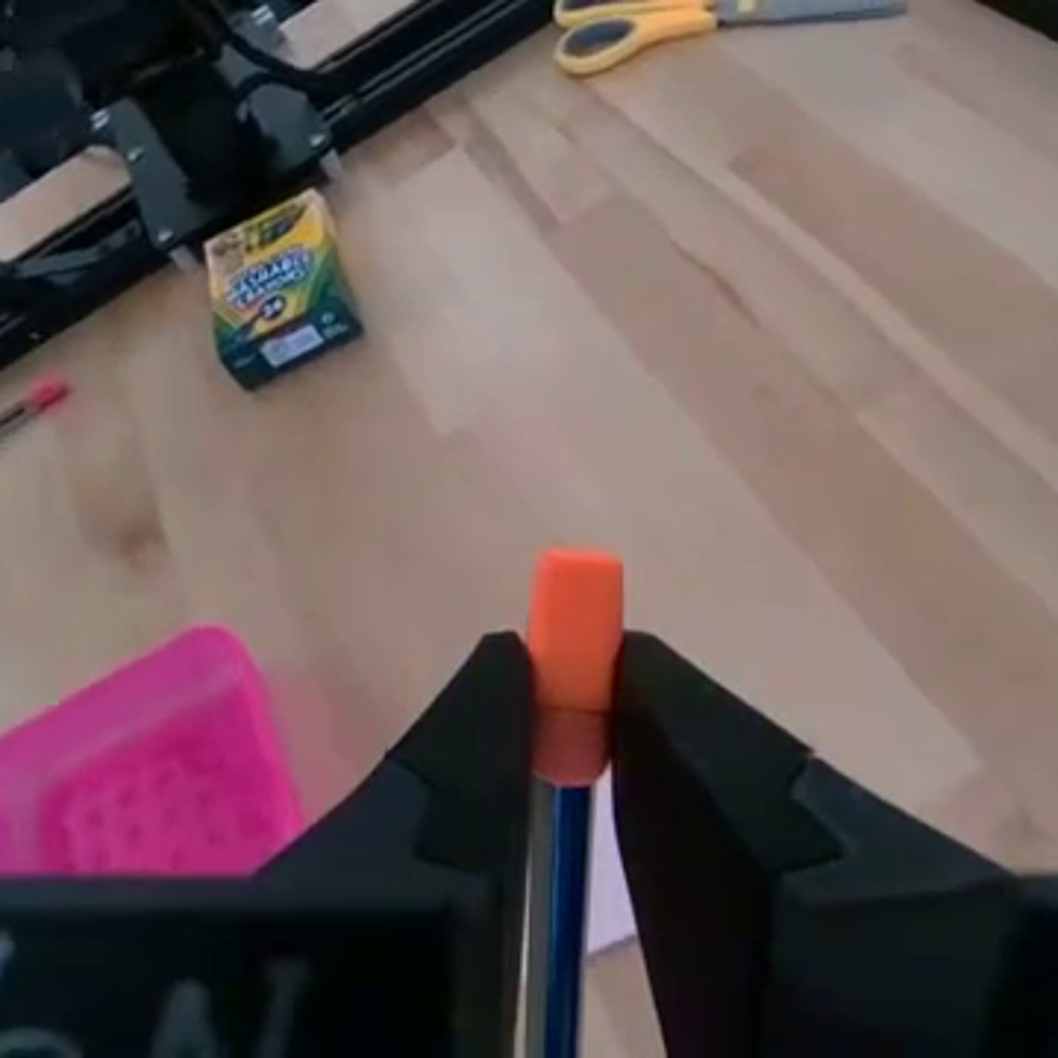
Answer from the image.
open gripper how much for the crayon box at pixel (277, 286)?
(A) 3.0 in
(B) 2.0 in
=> (A) 3.0 in
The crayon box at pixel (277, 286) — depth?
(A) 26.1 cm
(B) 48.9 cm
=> (B) 48.9 cm
